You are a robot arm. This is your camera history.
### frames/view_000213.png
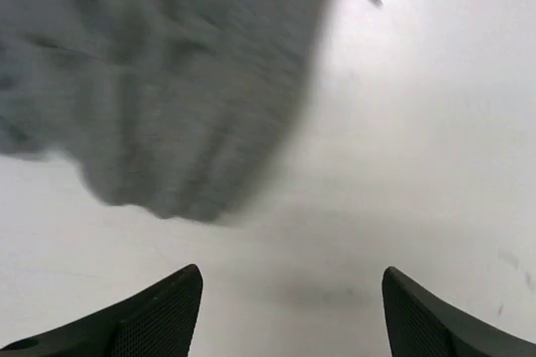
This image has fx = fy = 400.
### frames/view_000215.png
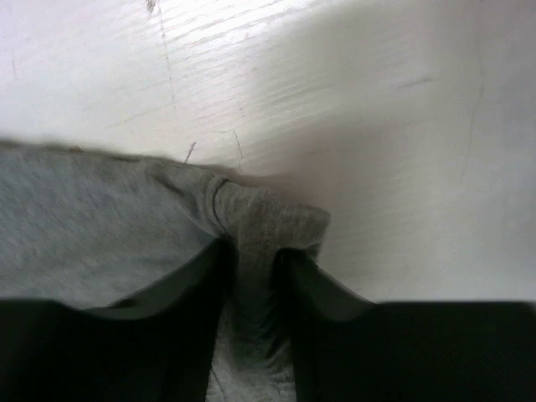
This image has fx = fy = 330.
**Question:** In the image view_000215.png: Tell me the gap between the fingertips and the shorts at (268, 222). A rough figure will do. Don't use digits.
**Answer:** three centimetres

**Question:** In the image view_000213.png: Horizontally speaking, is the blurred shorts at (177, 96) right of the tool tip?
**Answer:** nope

